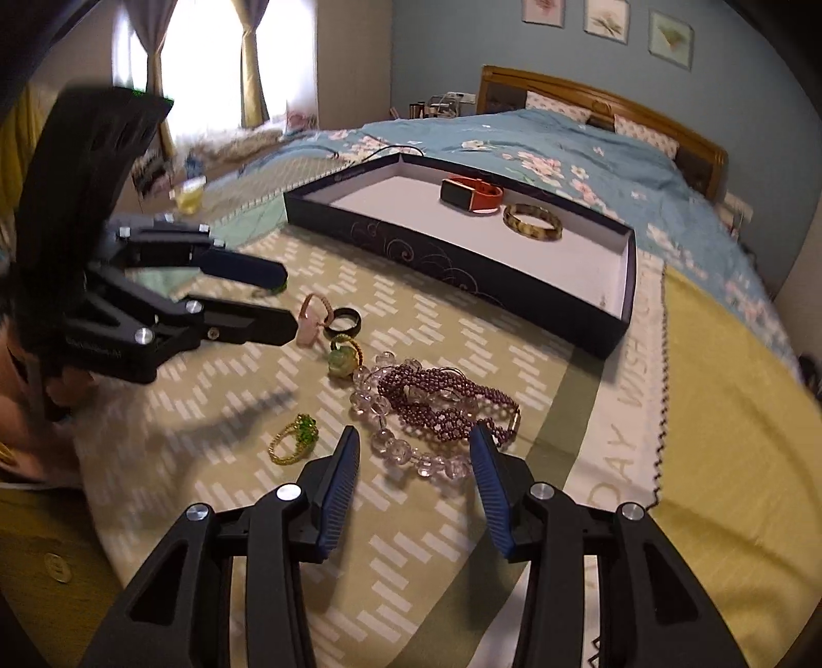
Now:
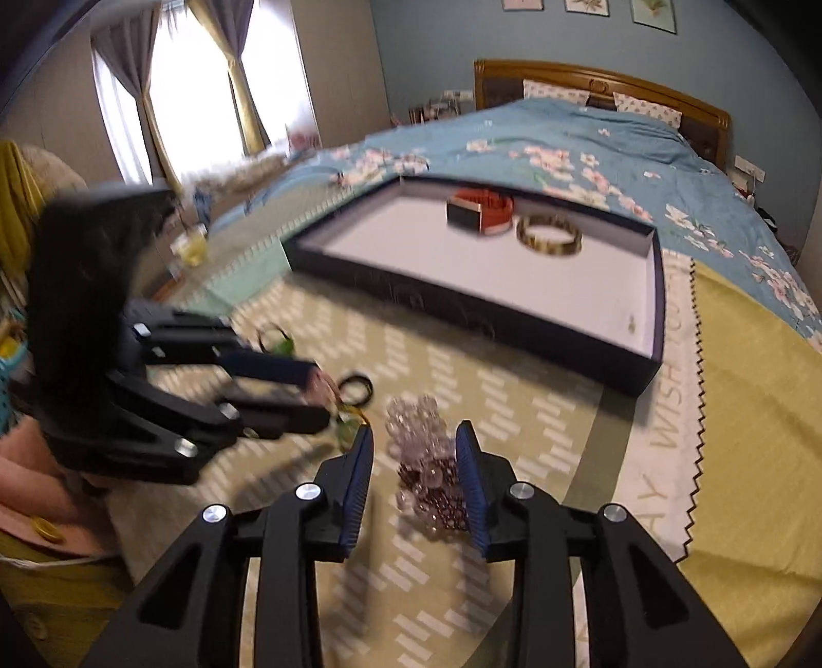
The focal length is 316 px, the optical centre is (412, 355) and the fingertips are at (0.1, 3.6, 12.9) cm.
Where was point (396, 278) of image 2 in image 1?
[392, 231]
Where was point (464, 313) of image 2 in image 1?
[451, 268]
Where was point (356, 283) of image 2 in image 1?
[351, 236]
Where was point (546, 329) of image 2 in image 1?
[526, 285]
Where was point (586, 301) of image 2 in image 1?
[562, 277]
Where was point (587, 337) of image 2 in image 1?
[563, 294]
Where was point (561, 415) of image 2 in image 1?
[535, 363]
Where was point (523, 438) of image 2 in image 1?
[500, 376]
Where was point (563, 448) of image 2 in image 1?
[537, 390]
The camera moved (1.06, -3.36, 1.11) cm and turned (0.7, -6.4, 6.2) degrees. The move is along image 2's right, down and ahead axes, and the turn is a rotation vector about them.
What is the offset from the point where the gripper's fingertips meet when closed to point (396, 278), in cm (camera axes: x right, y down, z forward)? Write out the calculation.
Match in image 1: (392, 231)
Lens distortion: too large to triangulate
Depth ≈ 19.9 cm
Right of the camera ≈ -1.1 cm
Down from the camera ≈ -5.0 cm
From the fingertips = (right, down, depth) - fingertips = (-1.1, -5.0, 19.9) - (0.1, 3.6, 12.9) = (-1.2, -8.6, 7.0) cm
Is that point where the fingertips would close? no
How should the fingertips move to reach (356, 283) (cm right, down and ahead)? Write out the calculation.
Match in image 1: (351, 236)
Lens distortion: too large to triangulate
Depth ≈ 23.0 cm
Right of the camera ≈ -4.2 cm
Down from the camera ≈ -5.4 cm
From the fingertips = (right, down, depth) - fingertips = (-4.2, -5.4, 23.0) - (0.1, 3.6, 12.9) = (-4.3, -9.0, 10.1) cm
Is that point where the fingertips would close? no
